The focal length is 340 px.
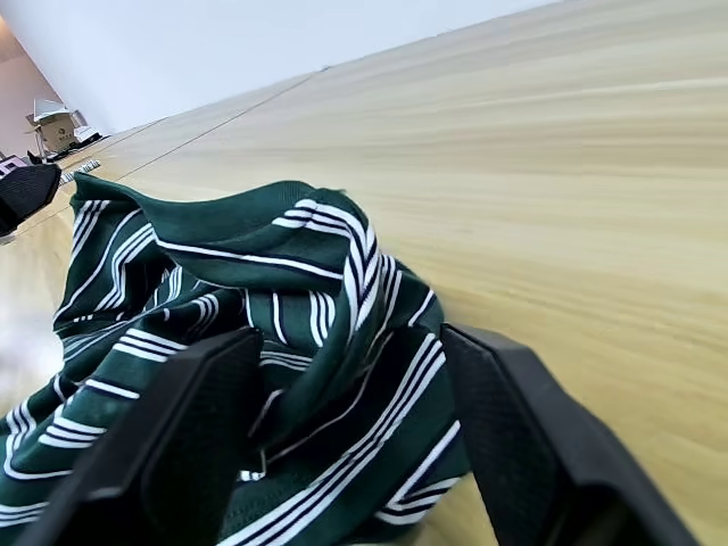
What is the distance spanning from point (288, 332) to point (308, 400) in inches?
1.50

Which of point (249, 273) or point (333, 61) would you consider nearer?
point (249, 273)

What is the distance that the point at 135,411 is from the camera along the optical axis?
6.0 centimetres

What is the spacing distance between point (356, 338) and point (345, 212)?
38 mm

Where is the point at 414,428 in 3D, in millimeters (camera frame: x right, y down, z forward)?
(16, 41, 107)

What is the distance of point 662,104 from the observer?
219mm

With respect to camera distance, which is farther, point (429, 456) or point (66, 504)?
point (429, 456)

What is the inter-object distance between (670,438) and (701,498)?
0.053ft

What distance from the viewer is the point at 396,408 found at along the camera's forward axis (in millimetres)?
110

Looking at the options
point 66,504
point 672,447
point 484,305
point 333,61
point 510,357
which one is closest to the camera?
point 66,504

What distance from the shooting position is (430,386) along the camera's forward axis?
111 millimetres

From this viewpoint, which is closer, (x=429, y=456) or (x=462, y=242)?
(x=429, y=456)

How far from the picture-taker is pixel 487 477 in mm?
73

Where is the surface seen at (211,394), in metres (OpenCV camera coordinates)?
(-0.031, 0.020, 0.070)

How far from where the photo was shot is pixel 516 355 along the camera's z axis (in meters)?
0.070

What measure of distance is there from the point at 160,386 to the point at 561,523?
7.1 cm

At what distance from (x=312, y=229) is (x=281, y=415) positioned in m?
0.058

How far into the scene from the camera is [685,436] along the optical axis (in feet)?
0.318

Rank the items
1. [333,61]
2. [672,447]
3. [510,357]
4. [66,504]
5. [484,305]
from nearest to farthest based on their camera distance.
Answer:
[66,504] → [510,357] → [672,447] → [484,305] → [333,61]

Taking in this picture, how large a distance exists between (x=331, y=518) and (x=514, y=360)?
0.069 metres

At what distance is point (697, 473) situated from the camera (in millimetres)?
90

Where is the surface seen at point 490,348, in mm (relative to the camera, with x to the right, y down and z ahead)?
(27, 11, 73)

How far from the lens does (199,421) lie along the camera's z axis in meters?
0.065
